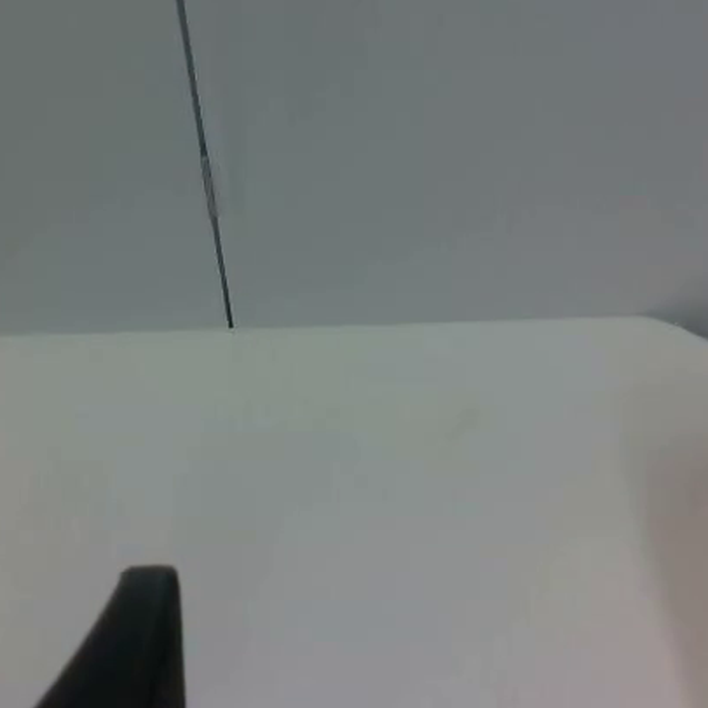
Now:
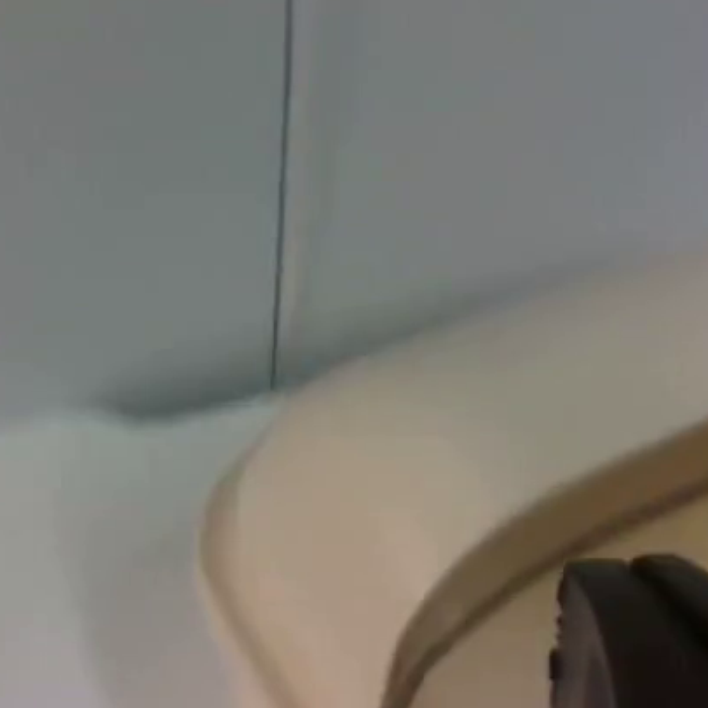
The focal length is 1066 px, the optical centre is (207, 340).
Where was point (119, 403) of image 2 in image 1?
[693, 324]
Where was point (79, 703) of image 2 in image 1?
[641, 563]
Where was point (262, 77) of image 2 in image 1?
out of view
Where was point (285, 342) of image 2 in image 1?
out of view
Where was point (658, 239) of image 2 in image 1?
out of view
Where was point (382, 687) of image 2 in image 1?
out of view
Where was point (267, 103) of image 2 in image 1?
out of view
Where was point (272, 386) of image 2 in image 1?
out of view
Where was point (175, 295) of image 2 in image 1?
out of view
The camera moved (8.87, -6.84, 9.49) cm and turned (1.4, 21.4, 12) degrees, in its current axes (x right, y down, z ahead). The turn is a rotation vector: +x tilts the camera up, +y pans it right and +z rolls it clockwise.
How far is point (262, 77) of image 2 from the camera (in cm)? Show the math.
Same point in image 1: out of view, so can't triangulate
Depth ≈ 53.3 cm
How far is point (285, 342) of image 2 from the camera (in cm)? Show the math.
Same point in image 1: out of view, so can't triangulate
Depth ≈ 67.9 cm
